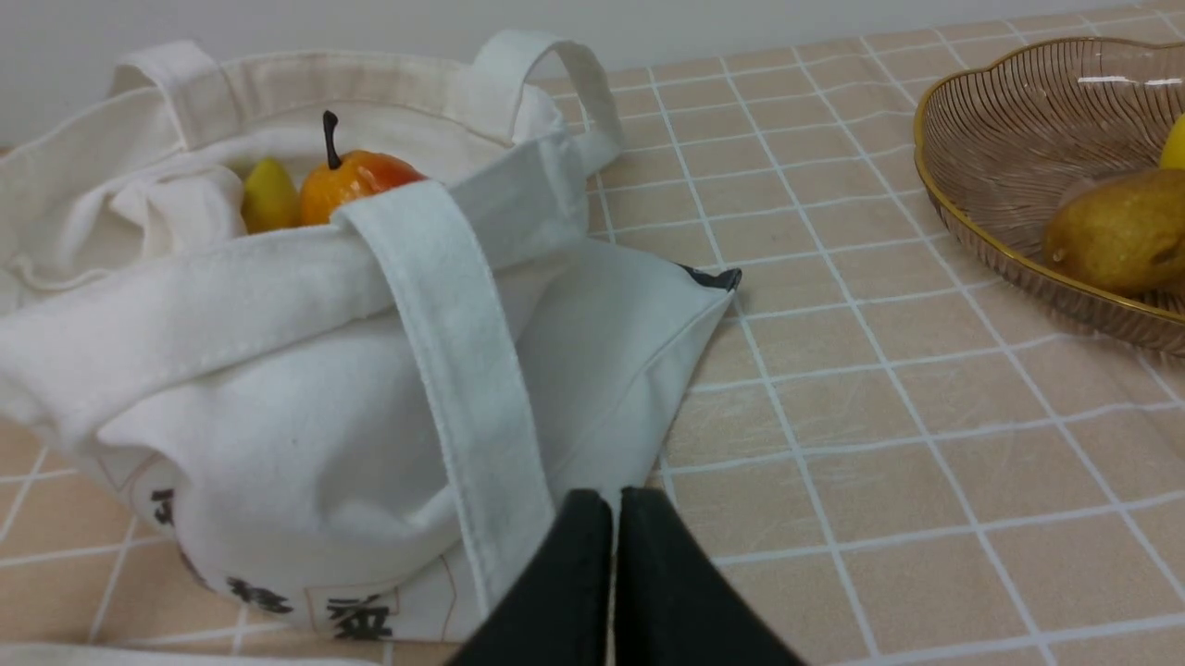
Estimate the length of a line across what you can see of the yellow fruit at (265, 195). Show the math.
Actual span ≈ 1.9 cm
Opposite edges: (243, 199), (296, 190)
Apparent span = √((296 − 243)² + (199 − 190)²) = 54 px
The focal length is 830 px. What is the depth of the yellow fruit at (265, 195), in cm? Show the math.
Depth = focal length × actual span ÷ apparent span = 830 × 1.9 ÷ 54 = 29.2 cm
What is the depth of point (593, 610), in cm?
8.4
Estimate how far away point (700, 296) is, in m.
0.34
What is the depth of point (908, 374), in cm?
31.3
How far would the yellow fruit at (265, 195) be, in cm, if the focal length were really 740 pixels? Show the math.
Depth = focal length × actual span ÷ apparent span = 740 × 1.9 ÷ 54 = 26.0 cm
